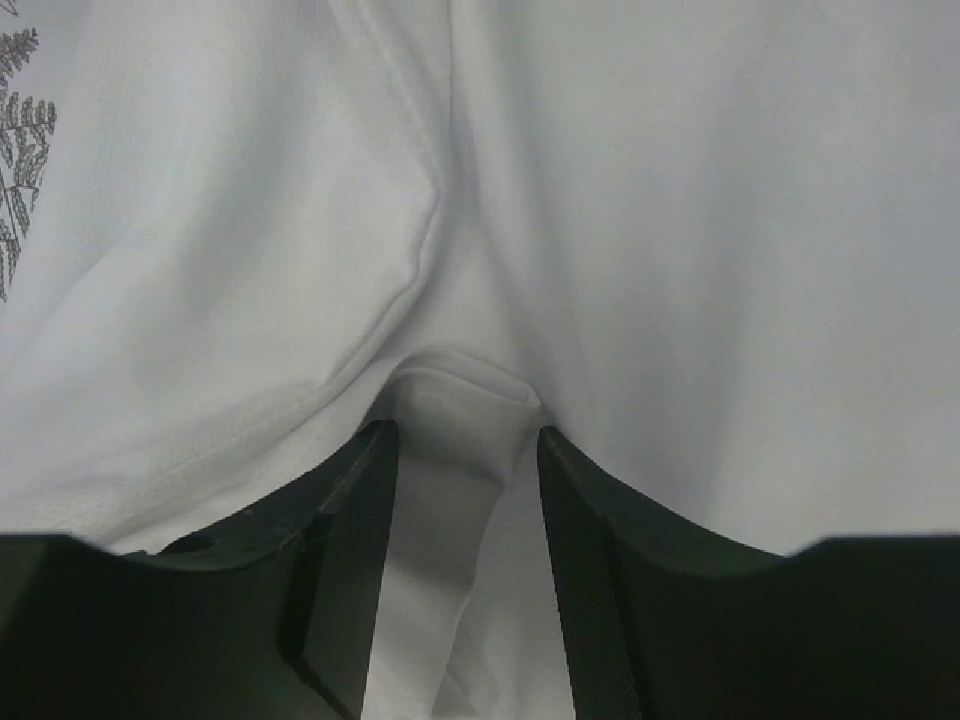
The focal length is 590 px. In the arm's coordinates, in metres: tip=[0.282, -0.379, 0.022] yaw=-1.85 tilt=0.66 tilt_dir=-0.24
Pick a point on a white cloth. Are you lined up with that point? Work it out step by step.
White cloth: at (651, 225)
Going straight down, the gripper lands at: (462, 436)
Error right in the picture ~ 0.045 m
Error up in the picture ~ 0.053 m
Picture right, in the arm's axes = (cos(yaw), sin(yaw)) = (cos(-1.85), sin(-1.85)) = (-0.276, -0.961)
Picture up, in the arm's axes = (-sin(yaw), cos(yaw)) = (0.961, -0.276)
Move = error right * picture right + error up * picture up = 0.045 * (-0.276, -0.961) + 0.053 * (0.961, -0.276) = (0.039, -0.058) m
New position = tip + move = (0.282, -0.379) + (0.039, -0.058) = (0.321, -0.437) m
Distance to move = sqrt(0.039**2 + (-0.058)**2) = 0.070 m
Lined up (within 0.02 m)? 0.070 >= 0.02, so no
